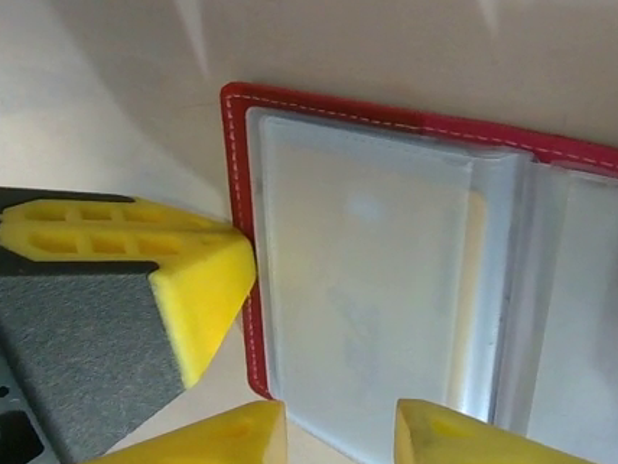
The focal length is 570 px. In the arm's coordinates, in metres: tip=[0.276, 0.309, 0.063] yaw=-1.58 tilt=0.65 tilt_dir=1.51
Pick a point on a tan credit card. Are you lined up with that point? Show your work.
Tan credit card: at (468, 284)
Spot straight below the gripper: (442, 331)
Gap right in the picture: about 0.005 m
Gap up in the picture: about 0.013 m
Picture right, in the arm's axes = (cos(yaw), sin(yaw)) = (cos(-1.58), sin(-1.58)) = (-0.009, -1.000)
Picture up, in the arm's axes = (-sin(yaw), cos(yaw)) = (1.000, -0.009)
Move = gap right * picture right + gap up * picture up = 0.005 * (-0.009, -1.000) + 0.013 * (1.000, -0.009) = (0.013, -0.005) m
Target = tip + move = (0.276, 0.309) + (0.013, -0.005) = (0.289, 0.304) m
Distance to move = sqrt(0.013^2 + (-0.005)^2) = 0.014 m
Lined up (within 0.02 m)? 0.014 < 0.02, so yes
